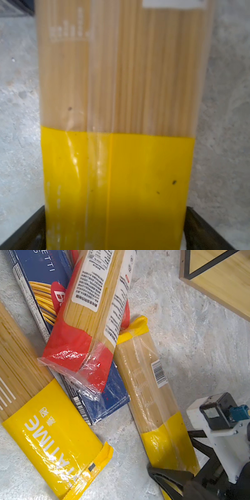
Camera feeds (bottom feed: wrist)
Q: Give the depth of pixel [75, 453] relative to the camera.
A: 0.259 m
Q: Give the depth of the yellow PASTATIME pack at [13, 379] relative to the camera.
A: 0.223 m
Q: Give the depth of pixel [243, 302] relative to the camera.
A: 0.575 m
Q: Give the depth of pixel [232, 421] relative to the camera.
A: 0.286 m
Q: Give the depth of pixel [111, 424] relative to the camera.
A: 0.327 m
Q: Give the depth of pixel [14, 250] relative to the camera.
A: 0.229 m
